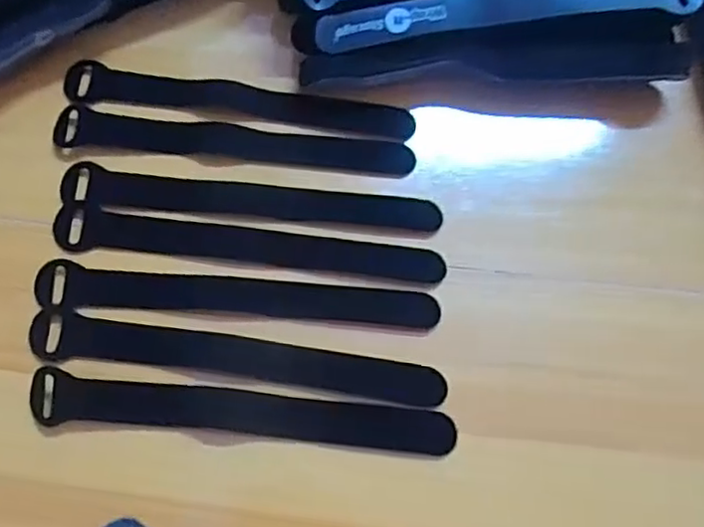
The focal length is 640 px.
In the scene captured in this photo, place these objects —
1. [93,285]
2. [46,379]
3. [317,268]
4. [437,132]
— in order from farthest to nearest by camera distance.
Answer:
[437,132]
[317,268]
[93,285]
[46,379]

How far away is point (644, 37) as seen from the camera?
37.4cm

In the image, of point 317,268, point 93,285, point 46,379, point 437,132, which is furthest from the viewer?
point 437,132

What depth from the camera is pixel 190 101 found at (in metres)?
0.358

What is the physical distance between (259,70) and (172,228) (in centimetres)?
10.8

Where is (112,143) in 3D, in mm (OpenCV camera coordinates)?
(-133, -67, 339)

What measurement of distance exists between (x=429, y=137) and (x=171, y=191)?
29.4 cm

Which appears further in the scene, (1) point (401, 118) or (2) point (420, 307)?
(1) point (401, 118)

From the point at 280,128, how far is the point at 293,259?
0.076 meters

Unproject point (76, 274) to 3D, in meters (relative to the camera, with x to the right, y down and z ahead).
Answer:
(-0.139, 0.006, 0.305)

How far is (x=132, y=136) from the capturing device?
1.126 ft

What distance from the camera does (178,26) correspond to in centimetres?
38.2

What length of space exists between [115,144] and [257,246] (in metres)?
0.098

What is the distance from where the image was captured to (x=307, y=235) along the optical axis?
1.134 feet

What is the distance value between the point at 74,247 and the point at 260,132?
121 mm

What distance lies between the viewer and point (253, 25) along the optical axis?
1.259 ft

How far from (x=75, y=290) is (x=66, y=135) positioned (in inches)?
3.56

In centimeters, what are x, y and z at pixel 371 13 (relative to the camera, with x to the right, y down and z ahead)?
(0.9, -13.4, 34.9)

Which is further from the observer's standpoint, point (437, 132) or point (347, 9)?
point (437, 132)

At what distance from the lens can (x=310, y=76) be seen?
0.359 metres

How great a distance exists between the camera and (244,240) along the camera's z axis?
0.341m

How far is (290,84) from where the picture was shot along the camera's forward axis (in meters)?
0.363

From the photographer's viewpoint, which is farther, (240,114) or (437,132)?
(437,132)
